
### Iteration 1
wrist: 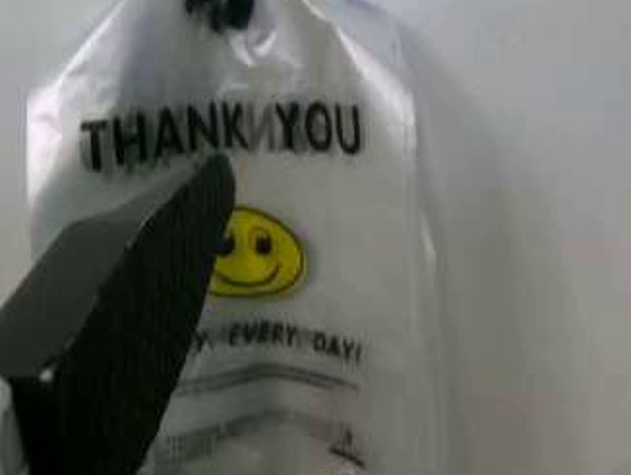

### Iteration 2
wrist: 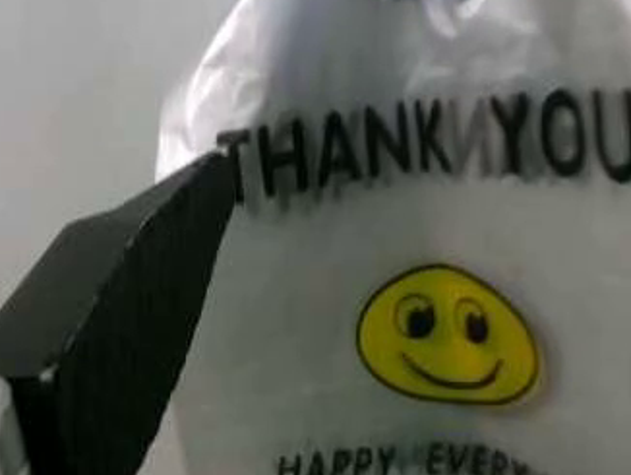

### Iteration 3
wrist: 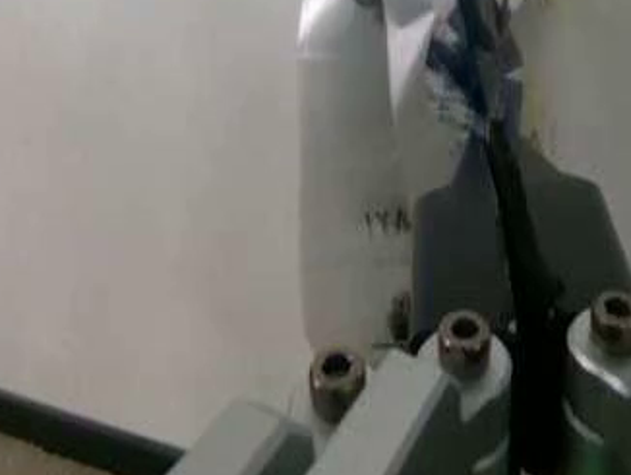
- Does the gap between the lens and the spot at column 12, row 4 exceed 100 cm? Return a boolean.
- False
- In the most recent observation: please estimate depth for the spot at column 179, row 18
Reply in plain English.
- The depth is 64.6 cm.
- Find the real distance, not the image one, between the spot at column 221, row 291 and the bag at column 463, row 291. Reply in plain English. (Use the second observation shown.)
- 12.8 cm or so.
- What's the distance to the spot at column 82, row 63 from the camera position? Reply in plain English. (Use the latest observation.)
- 72.5 cm or so.
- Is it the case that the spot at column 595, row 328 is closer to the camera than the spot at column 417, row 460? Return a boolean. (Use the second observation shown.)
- True
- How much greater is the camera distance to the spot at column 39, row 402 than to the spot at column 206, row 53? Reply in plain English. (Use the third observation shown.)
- The spot at column 39, row 402 sits 26.9 cm further back.
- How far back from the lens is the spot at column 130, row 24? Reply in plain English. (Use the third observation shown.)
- The depth is 67.8 cm.
